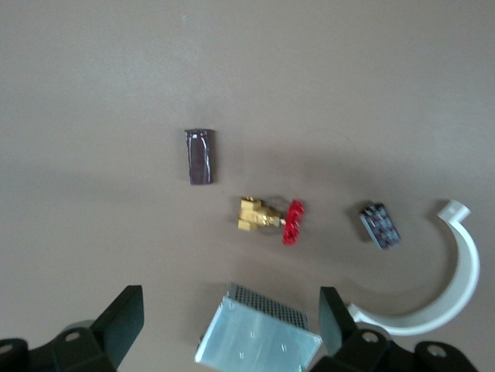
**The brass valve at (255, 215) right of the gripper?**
Yes

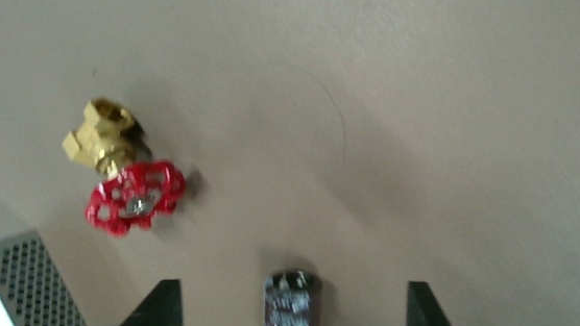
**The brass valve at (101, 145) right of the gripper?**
No

